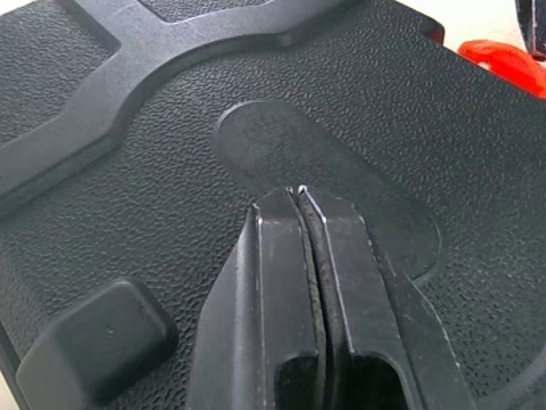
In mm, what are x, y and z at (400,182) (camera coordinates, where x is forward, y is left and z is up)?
(123, -30, 5)

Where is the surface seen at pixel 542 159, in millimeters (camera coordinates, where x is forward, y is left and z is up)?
(125, -64, 11)

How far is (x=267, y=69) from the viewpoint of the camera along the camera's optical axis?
0.149 metres

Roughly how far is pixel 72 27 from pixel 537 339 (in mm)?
156

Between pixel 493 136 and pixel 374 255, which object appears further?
pixel 493 136

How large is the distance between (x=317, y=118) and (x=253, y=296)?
8.0cm

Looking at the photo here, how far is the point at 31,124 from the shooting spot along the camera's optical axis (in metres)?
0.139

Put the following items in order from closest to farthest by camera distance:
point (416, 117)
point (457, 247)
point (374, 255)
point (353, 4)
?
point (374, 255)
point (457, 247)
point (416, 117)
point (353, 4)

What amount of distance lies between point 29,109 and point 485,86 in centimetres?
12.5

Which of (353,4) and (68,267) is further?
(353,4)

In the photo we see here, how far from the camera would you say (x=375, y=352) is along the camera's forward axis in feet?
0.193

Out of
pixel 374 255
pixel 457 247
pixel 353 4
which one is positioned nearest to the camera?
pixel 374 255

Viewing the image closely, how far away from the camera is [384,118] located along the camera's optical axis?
0.442 feet

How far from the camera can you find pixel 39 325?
10.8cm

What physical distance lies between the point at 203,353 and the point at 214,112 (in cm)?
8.9

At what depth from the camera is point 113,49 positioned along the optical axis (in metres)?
0.156

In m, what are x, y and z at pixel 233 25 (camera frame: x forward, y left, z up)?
(0.158, 0.012, 0.055)

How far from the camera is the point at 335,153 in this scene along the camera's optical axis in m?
0.128

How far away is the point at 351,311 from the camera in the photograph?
0.206 ft

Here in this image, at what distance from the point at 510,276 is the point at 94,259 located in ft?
0.288

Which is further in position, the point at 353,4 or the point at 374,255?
the point at 353,4

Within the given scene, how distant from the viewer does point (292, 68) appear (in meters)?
0.148

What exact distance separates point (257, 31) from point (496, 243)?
9.0cm
